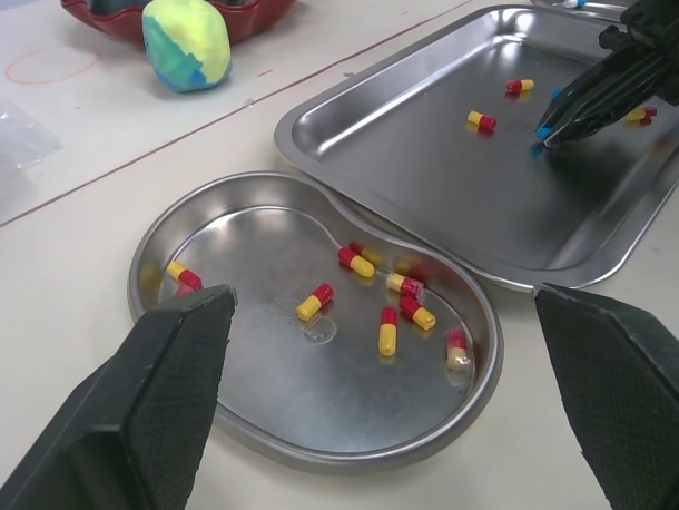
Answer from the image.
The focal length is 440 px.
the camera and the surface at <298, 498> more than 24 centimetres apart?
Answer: no
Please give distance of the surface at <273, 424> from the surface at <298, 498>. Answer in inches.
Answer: 1.2 inches
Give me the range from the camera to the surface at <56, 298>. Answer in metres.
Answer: 0.217 metres
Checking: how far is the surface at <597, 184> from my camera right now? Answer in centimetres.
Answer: 25.8 centimetres
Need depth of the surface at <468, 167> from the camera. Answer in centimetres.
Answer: 27.7 centimetres
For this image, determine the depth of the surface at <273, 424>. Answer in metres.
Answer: 0.170 metres
